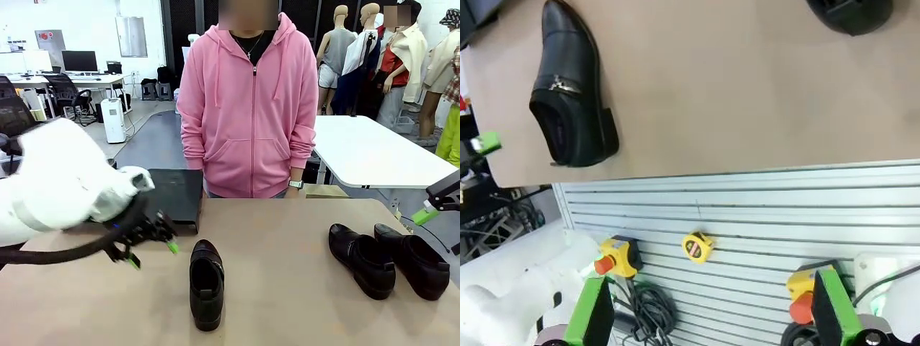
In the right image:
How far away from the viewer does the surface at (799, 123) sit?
Depth: 0.394 metres.
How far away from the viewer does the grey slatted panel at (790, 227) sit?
Depth: 0.605 metres.
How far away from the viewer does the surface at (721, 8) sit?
Depth: 0.402 metres.
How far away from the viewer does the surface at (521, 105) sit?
Depth: 0.744 metres.
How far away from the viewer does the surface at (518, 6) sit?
Depth: 0.648 metres.
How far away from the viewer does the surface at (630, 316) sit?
Depth: 0.983 metres.
